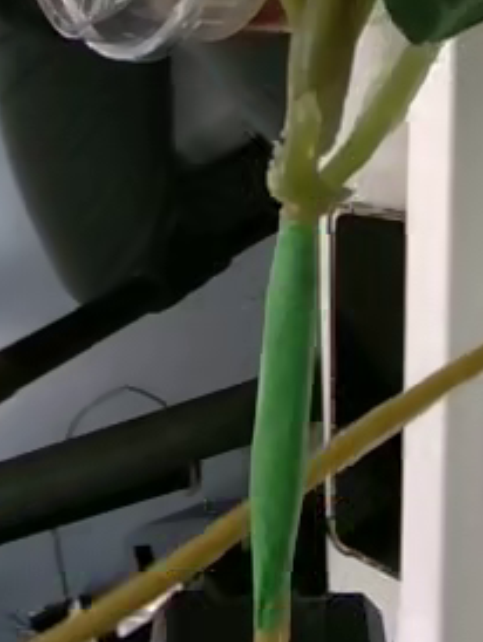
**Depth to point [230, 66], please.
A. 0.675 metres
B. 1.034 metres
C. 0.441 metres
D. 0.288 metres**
A

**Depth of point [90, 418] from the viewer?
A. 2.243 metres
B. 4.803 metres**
A

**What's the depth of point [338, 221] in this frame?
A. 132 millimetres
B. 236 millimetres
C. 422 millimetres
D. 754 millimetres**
C

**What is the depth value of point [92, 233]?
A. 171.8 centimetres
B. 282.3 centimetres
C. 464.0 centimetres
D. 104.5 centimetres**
D

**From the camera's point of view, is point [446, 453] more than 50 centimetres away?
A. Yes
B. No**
B

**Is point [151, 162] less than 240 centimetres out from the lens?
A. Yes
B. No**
A

